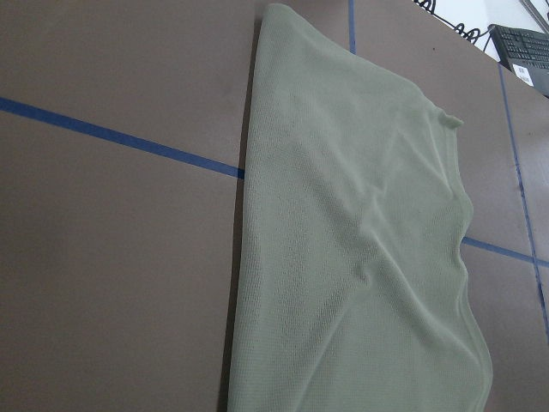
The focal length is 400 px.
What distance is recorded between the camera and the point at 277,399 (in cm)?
33.0

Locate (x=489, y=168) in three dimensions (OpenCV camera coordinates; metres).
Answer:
(0.351, -0.065, 0.652)

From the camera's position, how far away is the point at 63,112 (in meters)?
0.303

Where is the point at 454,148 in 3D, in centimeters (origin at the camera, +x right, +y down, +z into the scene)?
(27.3, -9.2, 60.7)

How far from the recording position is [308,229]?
0.400m

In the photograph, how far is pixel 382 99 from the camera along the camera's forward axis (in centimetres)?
53.7

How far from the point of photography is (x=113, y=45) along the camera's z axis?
1.119ft

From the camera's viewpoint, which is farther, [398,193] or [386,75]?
[386,75]

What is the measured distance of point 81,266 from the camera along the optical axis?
11.04 inches

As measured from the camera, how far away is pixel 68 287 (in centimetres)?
27.3

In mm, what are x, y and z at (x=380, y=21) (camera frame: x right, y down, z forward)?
(156, -277, 591)

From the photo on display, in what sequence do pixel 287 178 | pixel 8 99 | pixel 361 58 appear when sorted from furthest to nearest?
pixel 361 58 → pixel 287 178 → pixel 8 99

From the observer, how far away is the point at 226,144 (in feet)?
1.238

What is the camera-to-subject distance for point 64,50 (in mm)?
317

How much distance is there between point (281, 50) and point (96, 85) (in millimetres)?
214

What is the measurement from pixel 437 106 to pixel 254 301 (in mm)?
447

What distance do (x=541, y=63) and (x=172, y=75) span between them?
1.230 m

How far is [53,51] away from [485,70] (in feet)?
2.394

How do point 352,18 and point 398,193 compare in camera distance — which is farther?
point 352,18

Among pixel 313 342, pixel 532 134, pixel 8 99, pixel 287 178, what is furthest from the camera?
pixel 532 134

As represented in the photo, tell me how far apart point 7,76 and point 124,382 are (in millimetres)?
234

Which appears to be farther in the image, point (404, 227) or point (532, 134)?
point (532, 134)

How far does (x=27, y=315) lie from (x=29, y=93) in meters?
0.160
